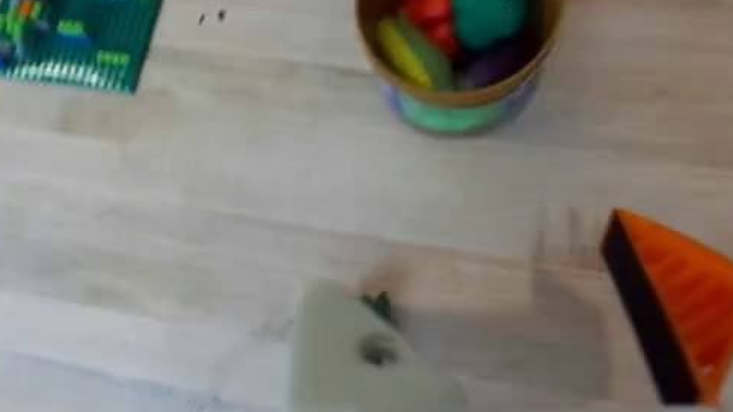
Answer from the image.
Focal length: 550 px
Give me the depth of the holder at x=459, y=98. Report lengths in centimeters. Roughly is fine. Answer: Looks like 36 centimetres.
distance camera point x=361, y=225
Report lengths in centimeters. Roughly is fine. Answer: Estimated at 45 centimetres.
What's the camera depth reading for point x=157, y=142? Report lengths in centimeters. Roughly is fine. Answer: Roughly 50 centimetres from the viewpoint.
